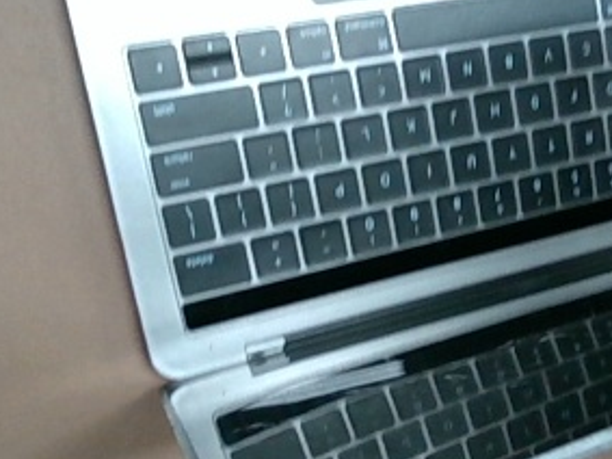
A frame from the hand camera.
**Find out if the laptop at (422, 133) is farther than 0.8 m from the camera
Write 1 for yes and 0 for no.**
0

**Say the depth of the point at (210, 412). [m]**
Roughly 0.302 m.

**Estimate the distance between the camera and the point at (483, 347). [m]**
0.313 m or so.

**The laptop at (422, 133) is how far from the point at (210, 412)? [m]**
About 0.133 m.

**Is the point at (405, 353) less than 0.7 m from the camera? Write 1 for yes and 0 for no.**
1

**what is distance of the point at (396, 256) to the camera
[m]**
The depth is 0.334 m.

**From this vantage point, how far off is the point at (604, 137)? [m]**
Looks like 0.352 m.

